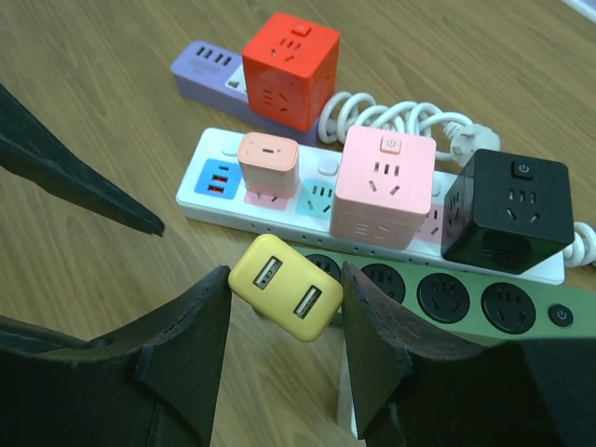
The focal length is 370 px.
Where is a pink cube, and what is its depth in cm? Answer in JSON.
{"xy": [384, 188], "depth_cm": 22.6}
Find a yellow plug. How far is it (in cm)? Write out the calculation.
Pixel: (274, 278)
Opposite edges: (243, 256), (330, 320)
Size in the image = √((330 - 243)² + (320 - 256)²) = 108 px
Physical size ≈ 3.9 cm
Distance from the camera = focal length × physical size / size in the image = 370 × 3.9 / 108 = 13.4 cm
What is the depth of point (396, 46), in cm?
40.4
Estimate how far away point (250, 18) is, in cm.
42.7
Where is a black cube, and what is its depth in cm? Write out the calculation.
Pixel: (507, 216)
Opposite edges: (444, 202), (572, 224)
Size in the image = √((572 - 444)² + (224 - 202)²) = 130 px
Physical size ≈ 8.3 cm
Distance from the camera = focal length × physical size / size in the image = 370 × 8.3 / 130 = 23.6 cm
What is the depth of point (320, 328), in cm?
13.4
